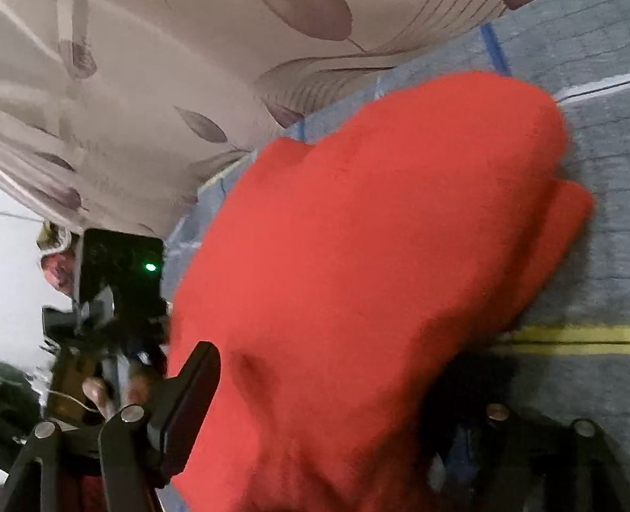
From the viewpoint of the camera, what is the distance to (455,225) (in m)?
0.09

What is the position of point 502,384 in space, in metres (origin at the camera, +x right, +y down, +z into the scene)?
(0.063, 0.042, 0.091)

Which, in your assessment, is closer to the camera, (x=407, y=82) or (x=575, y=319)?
(x=575, y=319)

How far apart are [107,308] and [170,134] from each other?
385 millimetres

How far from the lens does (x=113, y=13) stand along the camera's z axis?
207mm

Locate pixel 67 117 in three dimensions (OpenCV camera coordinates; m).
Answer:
(-0.426, -0.241, 0.409)

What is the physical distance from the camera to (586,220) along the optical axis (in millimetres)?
86

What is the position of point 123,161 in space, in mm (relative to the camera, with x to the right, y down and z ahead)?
(-367, -183, 537)

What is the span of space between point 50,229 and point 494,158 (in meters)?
1.52

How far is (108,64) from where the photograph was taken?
307mm

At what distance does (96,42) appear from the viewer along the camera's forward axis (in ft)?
0.87

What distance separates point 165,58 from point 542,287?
15.06 inches

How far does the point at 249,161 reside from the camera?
42.2 centimetres

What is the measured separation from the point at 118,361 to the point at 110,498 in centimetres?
22.8

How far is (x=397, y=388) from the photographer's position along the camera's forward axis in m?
0.08

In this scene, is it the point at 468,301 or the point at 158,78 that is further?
the point at 158,78

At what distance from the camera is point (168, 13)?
208mm

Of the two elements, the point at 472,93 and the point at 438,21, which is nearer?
the point at 472,93

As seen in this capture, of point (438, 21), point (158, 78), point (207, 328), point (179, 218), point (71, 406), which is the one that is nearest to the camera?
point (207, 328)

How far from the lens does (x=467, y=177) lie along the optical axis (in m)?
0.09

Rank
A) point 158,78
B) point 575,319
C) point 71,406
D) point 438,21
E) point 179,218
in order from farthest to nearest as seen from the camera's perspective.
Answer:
point 71,406
point 179,218
point 158,78
point 438,21
point 575,319

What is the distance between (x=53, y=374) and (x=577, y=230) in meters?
1.64

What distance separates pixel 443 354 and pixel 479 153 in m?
0.06
